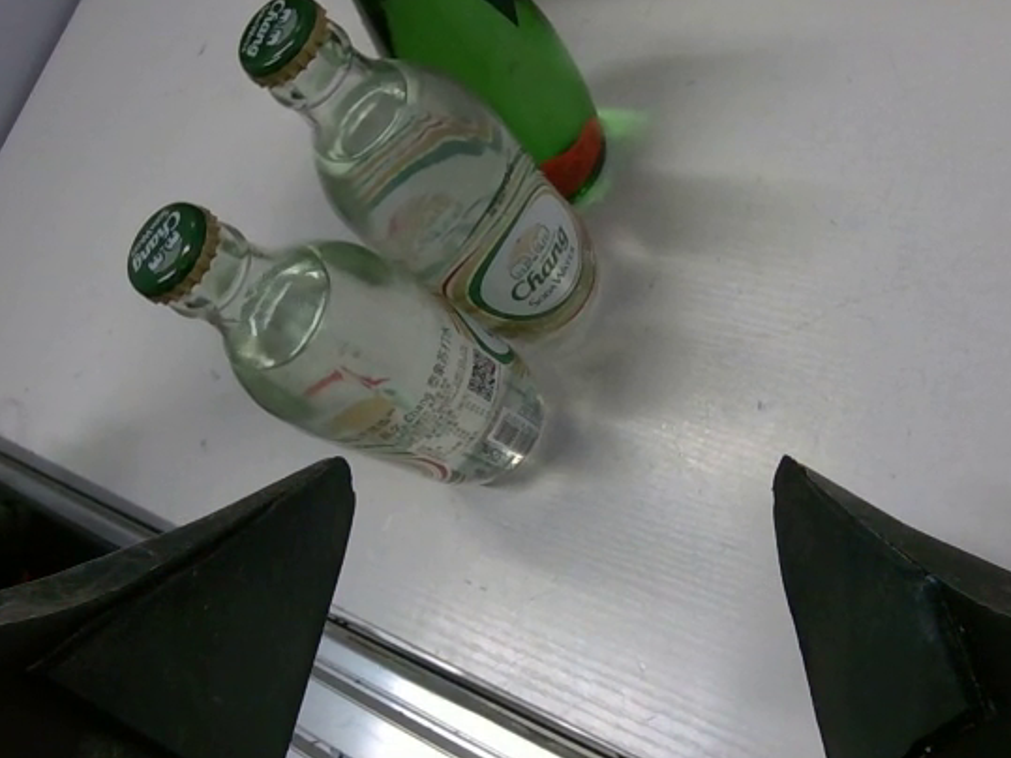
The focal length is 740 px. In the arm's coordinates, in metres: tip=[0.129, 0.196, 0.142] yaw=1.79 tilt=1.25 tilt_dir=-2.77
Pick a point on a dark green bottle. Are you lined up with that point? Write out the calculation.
Dark green bottle: pixel (439, 6)
Going straight down, the gripper lands at: (733, 558)
Gap right in the picture: about -0.061 m
Gap up in the picture: about 0.177 m
Picture right, in the arm's axes = (cos(yaw), sin(yaw)) = (cos(1.79), sin(1.79)) = (-0.217, 0.976)
Picture up, in the arm's axes = (-sin(yaw), cos(yaw)) = (-0.976, -0.217)
Move = gap right * picture right + gap up * picture up = -0.061 * (-0.217, 0.976) + 0.177 * (-0.976, -0.217) = (-0.160, -0.098) m
New position = tip + move = (0.129, 0.196) + (-0.160, -0.098) = (-0.031, 0.098) m
Distance to move = sqrt((-0.160)^2 + (-0.098)^2) = 0.188 m
Lined up (within 0.02 m)? 0.188 >= 0.02, so no
